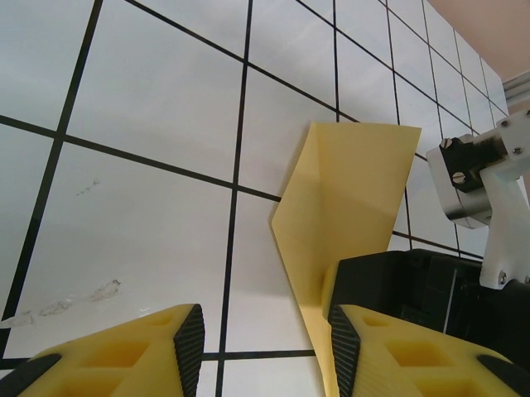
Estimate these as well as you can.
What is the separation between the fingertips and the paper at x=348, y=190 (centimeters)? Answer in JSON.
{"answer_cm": 17.3}
